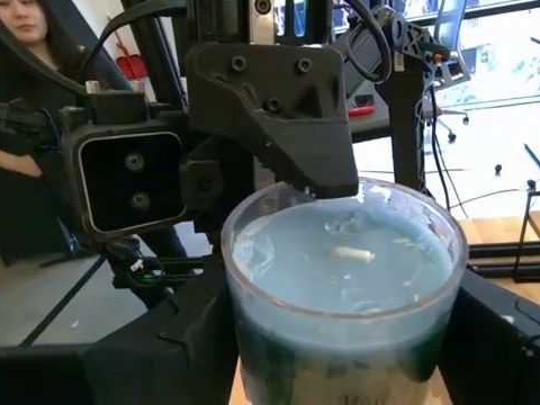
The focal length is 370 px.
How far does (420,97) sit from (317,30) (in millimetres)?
371

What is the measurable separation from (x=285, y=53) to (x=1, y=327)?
2.662m

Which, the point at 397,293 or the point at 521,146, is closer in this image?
the point at 397,293

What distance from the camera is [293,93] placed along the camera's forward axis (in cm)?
13.5

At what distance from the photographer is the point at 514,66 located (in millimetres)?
3069

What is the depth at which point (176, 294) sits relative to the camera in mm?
77

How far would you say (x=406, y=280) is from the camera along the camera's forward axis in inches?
2.84

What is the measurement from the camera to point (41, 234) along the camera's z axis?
266.1 centimetres

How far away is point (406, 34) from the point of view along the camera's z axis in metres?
0.414

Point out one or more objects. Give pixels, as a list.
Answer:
- person (14,68)

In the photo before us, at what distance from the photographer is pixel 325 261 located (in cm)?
7.9

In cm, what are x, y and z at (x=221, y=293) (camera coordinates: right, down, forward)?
(-1.0, 1.9, 7.8)

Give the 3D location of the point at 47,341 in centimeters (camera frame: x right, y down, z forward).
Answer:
(-115.8, 72.8, 199.3)

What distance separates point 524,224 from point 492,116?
10.565ft

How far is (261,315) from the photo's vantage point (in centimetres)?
6.9

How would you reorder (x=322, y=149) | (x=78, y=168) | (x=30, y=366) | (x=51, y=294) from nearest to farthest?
(x=30, y=366), (x=322, y=149), (x=78, y=168), (x=51, y=294)

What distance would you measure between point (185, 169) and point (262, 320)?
103mm

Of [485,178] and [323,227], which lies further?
[485,178]
